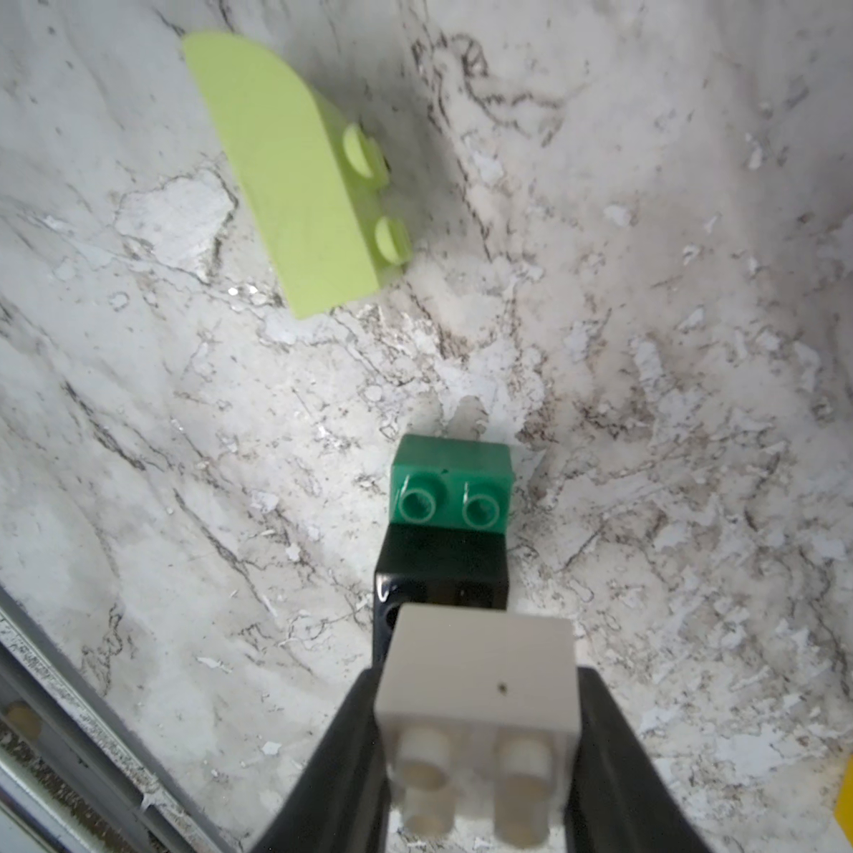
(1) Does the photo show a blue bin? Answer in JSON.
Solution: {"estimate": false}
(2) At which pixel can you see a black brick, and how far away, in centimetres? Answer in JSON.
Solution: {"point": [444, 585], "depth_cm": 11.3}
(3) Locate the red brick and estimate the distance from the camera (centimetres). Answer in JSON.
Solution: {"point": null, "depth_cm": null}
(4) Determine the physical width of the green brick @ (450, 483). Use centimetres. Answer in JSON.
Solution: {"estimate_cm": 3.1}
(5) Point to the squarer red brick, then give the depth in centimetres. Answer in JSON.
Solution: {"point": null, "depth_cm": null}
